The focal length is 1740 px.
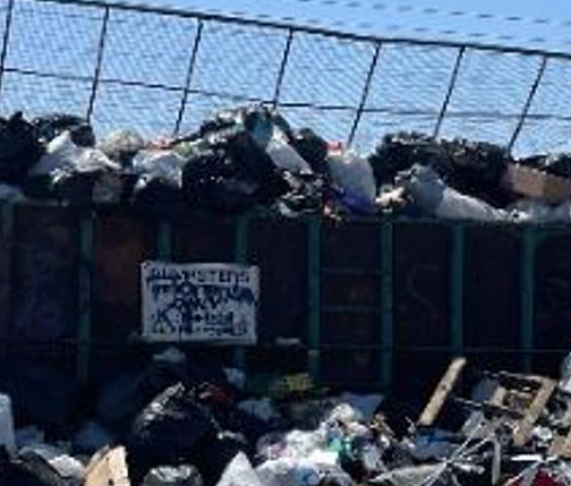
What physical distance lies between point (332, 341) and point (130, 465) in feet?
8.21

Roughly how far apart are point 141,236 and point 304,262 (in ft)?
4.18

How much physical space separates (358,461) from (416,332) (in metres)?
2.32

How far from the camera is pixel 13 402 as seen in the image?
12.2 m

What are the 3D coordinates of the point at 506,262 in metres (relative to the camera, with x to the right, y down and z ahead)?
(1.77, 0.15, 13.83)

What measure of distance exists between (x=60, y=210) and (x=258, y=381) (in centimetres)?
197

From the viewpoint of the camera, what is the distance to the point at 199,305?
12991 mm

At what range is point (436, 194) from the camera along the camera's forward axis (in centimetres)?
1365

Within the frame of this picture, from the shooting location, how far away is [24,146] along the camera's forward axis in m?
12.9

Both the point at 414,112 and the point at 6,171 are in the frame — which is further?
the point at 414,112

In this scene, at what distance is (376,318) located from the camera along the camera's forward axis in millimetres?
13521

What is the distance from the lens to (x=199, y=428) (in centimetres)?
1154

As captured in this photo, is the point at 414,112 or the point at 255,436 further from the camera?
the point at 414,112

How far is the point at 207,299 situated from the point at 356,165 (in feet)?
5.56

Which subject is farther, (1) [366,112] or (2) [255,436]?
(1) [366,112]

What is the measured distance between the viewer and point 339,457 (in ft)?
37.5

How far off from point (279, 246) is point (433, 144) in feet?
6.11

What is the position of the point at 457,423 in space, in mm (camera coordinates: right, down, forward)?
(1268, 1332, 12804)

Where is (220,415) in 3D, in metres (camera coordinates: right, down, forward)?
(-0.45, 1.20, 12.15)

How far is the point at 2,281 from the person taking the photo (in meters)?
12.6

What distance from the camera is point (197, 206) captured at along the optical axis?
42.1ft
